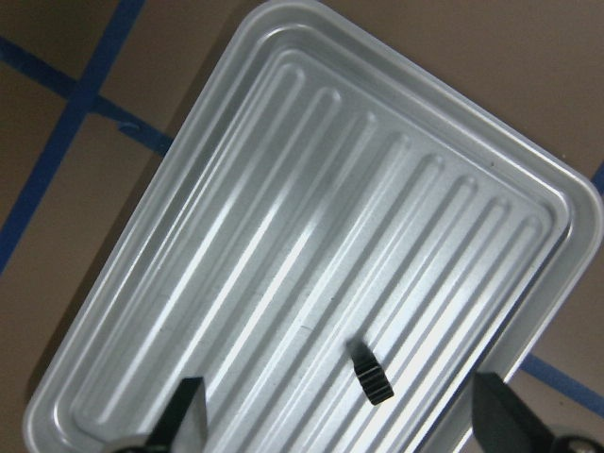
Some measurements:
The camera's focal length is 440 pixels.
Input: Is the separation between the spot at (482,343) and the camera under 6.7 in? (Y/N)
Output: N.
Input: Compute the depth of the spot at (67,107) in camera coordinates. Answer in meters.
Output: 0.203 m.
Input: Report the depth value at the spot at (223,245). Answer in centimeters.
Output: 21.4 cm.
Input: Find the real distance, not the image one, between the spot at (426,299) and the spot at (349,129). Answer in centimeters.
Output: 9.3 cm.
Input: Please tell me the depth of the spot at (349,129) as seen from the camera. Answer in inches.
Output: 8.2 in.
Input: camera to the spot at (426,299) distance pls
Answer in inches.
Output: 8.7 in.
